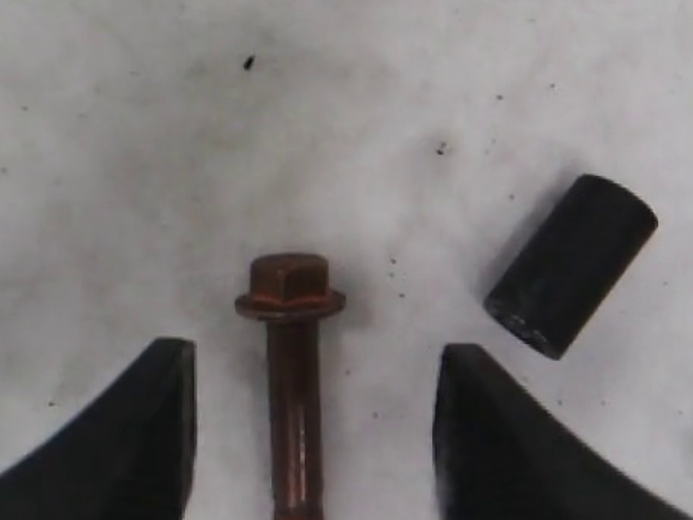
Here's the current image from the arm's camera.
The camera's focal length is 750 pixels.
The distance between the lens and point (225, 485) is 14.6 centimetres.
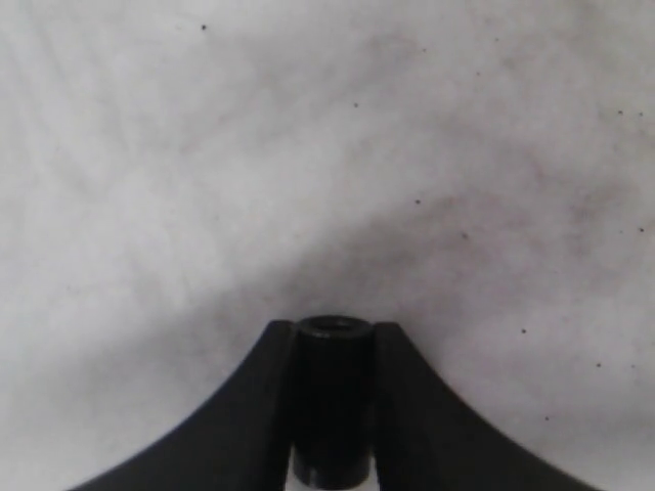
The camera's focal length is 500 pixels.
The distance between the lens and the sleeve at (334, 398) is 10.4 centimetres.
